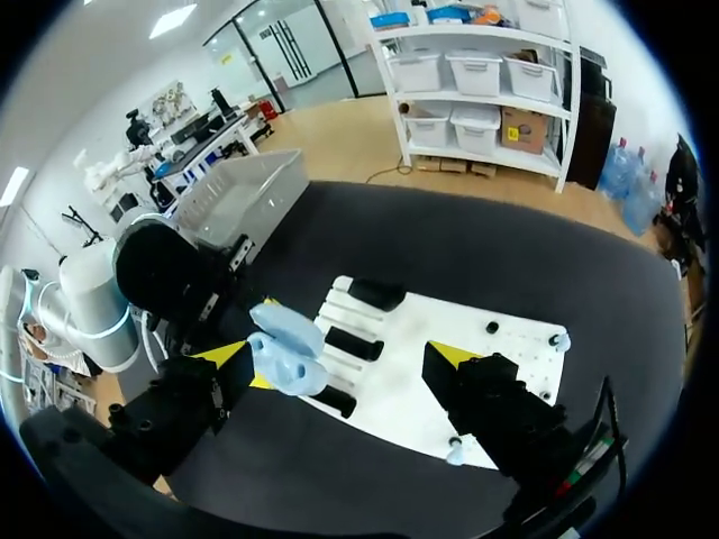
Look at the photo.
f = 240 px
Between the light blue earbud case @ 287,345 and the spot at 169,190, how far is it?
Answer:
110.8 inches
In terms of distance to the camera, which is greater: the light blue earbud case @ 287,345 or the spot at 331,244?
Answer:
the spot at 331,244
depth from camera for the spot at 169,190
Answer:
78.9 inches
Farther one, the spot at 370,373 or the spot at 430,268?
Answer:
the spot at 430,268
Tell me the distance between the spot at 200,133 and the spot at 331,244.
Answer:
73.8 inches
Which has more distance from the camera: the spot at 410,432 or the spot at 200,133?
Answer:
the spot at 200,133
